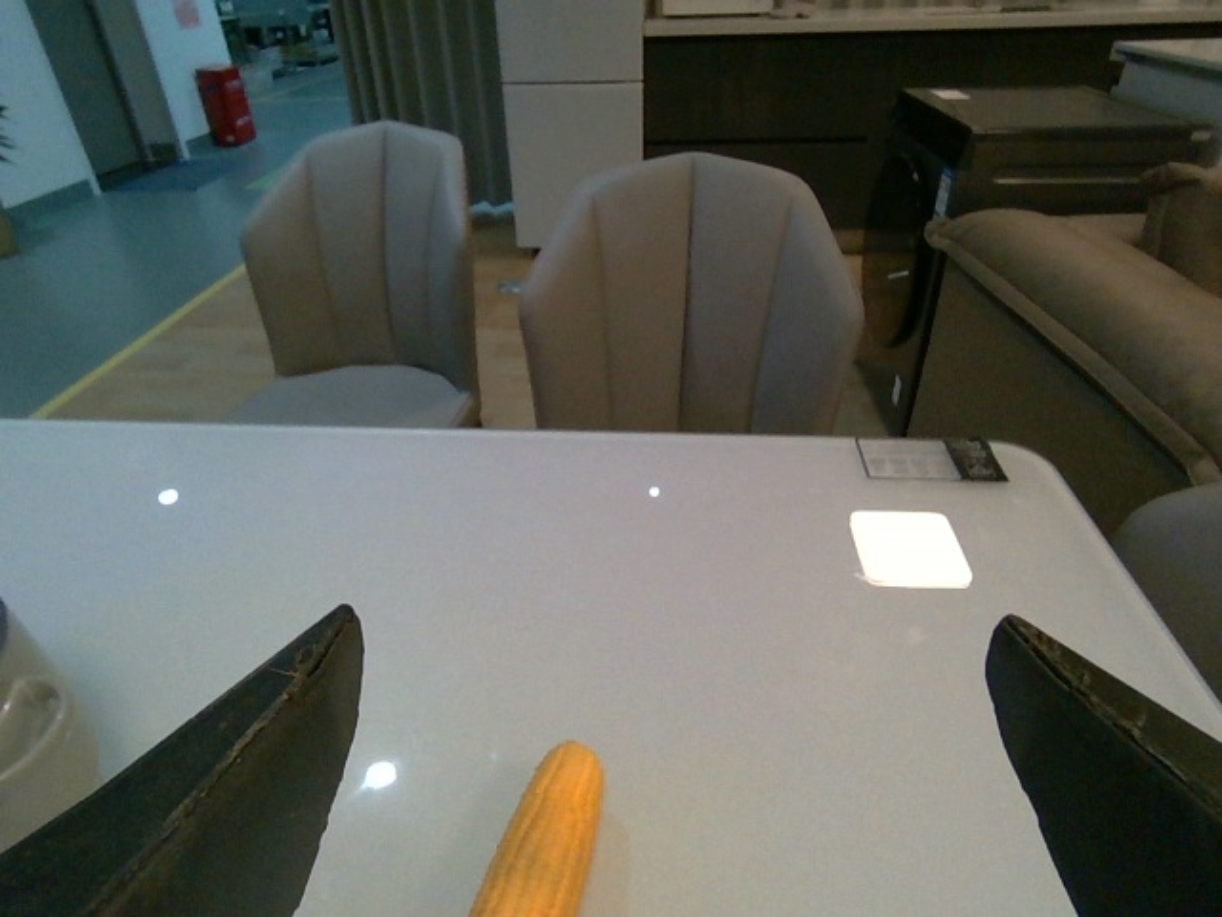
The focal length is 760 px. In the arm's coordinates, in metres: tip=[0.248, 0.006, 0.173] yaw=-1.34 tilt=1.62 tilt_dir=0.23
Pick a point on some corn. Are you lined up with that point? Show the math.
Corn: at (545, 831)
Spot straight below the gripper: below the image
Gap right in the image ≈ -0.049 m
Gap up in the image ≈ 0.171 m
Image right, in the arm's axes = (cos(yaw), sin(yaw)) = (cos(-1.34), sin(-1.34)) = (0.229, -0.973)
Image up, in the arm's axes = (-sin(yaw), cos(yaw)) = (0.973, 0.229)
Move = gap right * image right + gap up * image up = -0.049 * (0.229, -0.973) + 0.171 * (0.973, 0.229) = (0.155, 0.087) m
New position = tip + move = (0.248, 0.006) + (0.155, 0.087) = (0.403, 0.093) m
Length of the move = sqrt(0.155^2 + 0.087^2) = 0.178 m
Lined up (within 0.02 m)? 0.178 >= 0.02, so no
